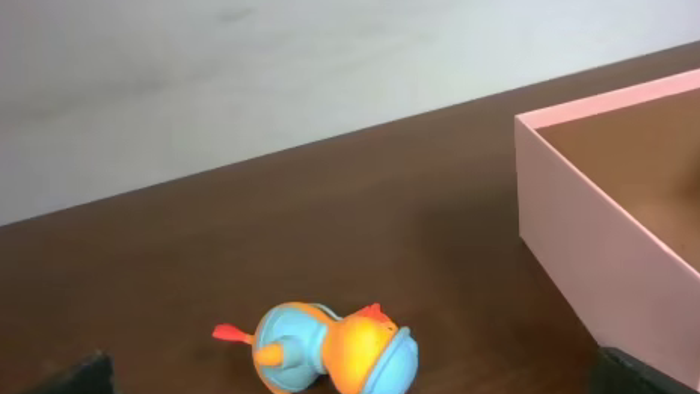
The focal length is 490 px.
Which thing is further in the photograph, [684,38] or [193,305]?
[684,38]

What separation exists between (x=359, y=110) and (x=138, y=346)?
1.238ft

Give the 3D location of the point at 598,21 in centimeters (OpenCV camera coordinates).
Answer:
(31.0, -21.9, 60.6)

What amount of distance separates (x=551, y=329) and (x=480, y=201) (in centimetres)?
15.6

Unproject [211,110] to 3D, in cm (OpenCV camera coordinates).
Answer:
(-16.8, -10.5, 60.1)

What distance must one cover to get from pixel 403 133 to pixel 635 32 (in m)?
0.33

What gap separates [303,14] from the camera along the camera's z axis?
0.56 meters

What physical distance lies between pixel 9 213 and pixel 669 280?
28.23 inches

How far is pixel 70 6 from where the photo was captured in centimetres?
53.1

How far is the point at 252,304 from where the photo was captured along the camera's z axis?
0.39 meters

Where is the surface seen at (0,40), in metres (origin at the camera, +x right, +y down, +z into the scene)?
(-0.381, -0.171, 0.538)

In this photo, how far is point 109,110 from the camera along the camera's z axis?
1.926 feet

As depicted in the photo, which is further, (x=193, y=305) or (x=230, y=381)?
(x=193, y=305)

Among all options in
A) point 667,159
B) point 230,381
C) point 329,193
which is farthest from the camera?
point 329,193

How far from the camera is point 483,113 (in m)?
0.58

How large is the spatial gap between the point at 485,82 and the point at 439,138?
0.419 feet

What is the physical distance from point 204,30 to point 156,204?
0.21m

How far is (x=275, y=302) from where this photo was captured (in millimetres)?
380

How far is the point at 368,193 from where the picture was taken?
48.7cm

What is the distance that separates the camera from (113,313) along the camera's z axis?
42.0 centimetres

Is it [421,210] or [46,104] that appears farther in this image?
[46,104]

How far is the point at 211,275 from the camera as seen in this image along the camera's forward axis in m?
0.43

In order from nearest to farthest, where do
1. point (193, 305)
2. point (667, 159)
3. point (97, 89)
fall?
point (667, 159), point (193, 305), point (97, 89)
